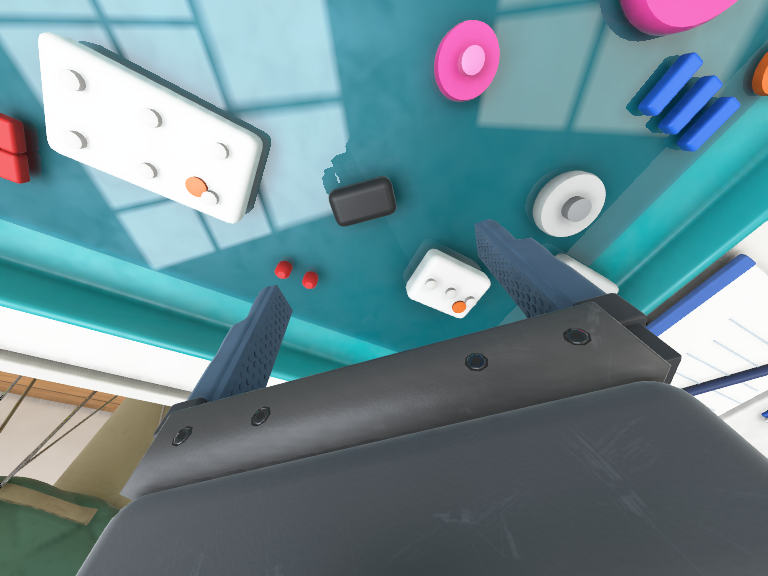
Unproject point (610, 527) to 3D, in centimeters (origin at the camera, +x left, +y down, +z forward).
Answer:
(-2.7, 2.9, 3.3)

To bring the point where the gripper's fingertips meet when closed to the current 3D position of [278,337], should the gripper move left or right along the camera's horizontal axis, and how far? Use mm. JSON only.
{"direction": "left", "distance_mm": 50}

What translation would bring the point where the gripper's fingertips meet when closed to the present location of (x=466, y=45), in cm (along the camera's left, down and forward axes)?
(-6.4, -16.6, 4.6)

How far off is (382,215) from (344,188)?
4.2 cm

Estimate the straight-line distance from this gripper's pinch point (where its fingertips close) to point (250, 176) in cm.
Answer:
15.9

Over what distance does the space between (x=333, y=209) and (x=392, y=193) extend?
0.183 feet

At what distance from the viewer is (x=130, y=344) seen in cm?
36.5

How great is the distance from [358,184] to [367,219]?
0.104ft

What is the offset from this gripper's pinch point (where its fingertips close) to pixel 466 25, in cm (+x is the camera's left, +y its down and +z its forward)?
(-6.2, -17.5, 4.0)

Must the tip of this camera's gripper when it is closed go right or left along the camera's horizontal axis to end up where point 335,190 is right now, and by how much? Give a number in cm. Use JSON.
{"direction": "left", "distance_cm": 4.0}

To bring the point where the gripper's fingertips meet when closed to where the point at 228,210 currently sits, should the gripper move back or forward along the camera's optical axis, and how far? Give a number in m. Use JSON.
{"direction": "forward", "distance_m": 0.087}

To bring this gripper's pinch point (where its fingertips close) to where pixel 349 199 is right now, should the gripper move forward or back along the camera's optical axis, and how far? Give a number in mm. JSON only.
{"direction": "forward", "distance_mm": 92}

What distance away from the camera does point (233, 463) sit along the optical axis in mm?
56

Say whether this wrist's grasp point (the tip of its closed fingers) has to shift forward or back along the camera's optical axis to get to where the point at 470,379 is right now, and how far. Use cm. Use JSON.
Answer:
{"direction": "back", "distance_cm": 9.7}

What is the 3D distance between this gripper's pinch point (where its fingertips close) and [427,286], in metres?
0.14

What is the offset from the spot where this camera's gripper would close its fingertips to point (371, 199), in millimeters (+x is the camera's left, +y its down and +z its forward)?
(7, -70, 94)

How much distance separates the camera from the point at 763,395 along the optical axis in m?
0.53

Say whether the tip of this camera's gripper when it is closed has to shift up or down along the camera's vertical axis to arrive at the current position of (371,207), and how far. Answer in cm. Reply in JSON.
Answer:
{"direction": "up", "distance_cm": 6.4}

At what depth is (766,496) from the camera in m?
0.03

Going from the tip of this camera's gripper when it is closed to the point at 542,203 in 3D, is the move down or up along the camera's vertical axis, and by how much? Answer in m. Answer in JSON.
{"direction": "up", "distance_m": 0.072}
